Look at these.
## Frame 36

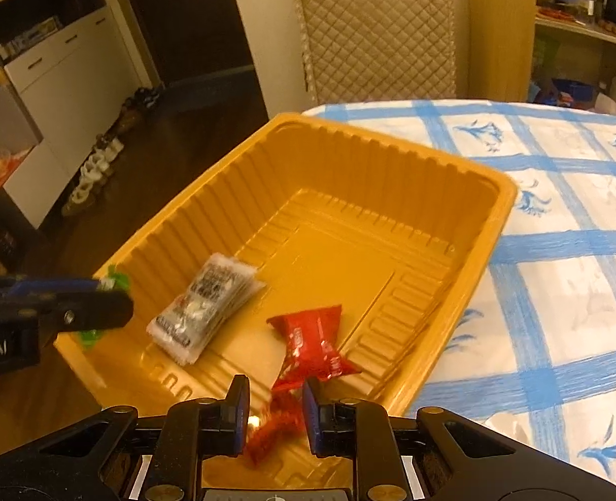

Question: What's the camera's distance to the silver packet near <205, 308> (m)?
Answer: Around 0.253 m.

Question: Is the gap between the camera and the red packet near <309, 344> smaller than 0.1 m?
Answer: Nope.

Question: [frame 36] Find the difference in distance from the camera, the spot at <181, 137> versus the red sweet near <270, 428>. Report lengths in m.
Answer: Around 1.921 m.

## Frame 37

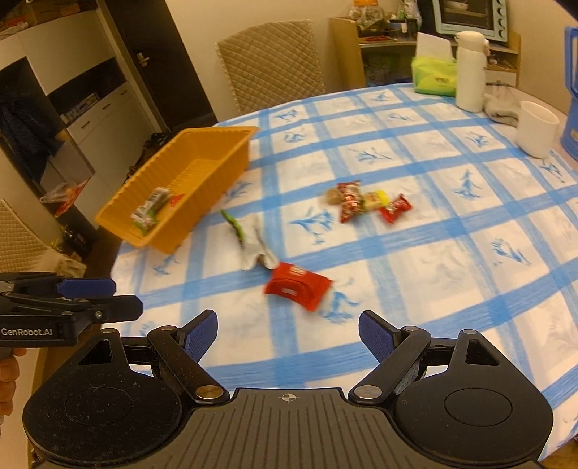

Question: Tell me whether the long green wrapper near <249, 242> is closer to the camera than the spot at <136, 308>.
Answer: Nope.

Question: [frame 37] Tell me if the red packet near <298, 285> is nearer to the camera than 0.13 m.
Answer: Nope.

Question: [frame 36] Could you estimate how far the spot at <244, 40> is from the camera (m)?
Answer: Around 2.473 m.

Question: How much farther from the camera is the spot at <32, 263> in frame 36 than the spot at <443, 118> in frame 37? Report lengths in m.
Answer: 1.122 m.

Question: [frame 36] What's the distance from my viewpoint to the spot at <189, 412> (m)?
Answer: Around 0.082 m.

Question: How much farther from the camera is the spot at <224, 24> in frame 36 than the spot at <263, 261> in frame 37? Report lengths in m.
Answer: 2.083 m.

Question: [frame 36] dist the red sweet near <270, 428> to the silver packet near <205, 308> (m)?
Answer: Around 0.097 m.

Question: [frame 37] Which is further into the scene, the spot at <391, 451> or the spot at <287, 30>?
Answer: The spot at <287, 30>.

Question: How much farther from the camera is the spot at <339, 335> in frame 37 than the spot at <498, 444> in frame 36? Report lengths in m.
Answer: 0.181 m.

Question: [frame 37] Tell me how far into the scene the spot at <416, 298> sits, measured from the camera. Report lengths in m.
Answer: Around 0.248 m.

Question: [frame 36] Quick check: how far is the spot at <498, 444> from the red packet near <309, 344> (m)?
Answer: Around 0.152 m.

